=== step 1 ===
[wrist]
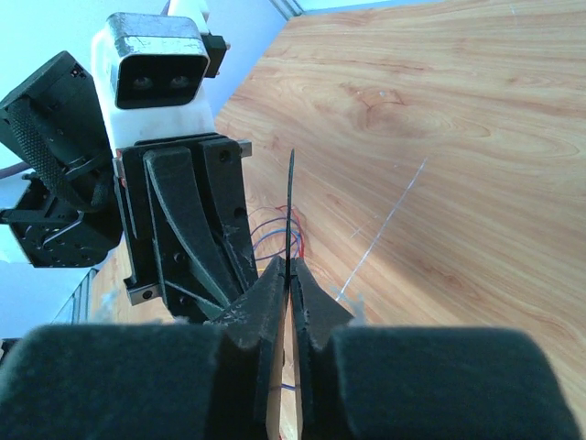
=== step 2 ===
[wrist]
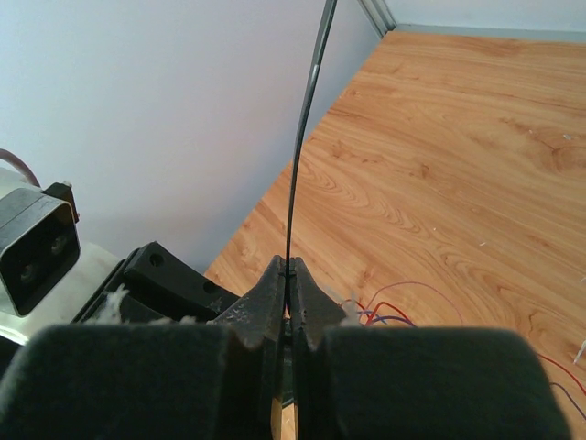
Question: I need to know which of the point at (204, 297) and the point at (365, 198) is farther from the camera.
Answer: the point at (365, 198)

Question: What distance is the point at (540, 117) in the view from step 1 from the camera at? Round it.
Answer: roughly 0.26m

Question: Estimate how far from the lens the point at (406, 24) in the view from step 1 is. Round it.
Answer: roughly 0.43m

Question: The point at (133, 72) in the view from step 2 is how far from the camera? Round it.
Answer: roughly 0.58m

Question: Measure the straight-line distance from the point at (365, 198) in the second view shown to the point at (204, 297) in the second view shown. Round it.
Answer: roughly 0.43m

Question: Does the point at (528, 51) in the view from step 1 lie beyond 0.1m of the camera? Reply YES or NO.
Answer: YES

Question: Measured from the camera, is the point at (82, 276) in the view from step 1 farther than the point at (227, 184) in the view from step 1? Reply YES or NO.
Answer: YES

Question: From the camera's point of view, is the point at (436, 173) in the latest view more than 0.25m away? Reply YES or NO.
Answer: YES

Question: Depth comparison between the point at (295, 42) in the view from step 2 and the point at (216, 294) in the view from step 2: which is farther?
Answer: the point at (295, 42) in the view from step 2

